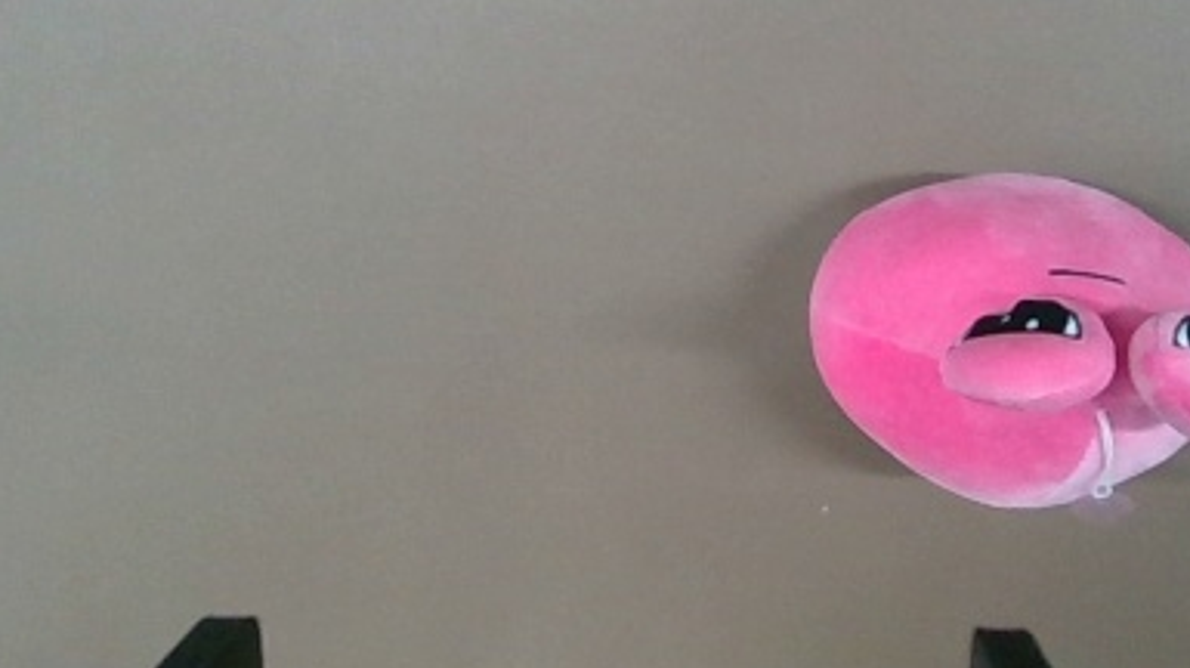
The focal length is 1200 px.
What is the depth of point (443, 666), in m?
0.702
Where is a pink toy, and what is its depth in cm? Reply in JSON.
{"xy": [1024, 338], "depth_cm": 45.2}
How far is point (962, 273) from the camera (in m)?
0.517
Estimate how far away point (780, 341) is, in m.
0.649
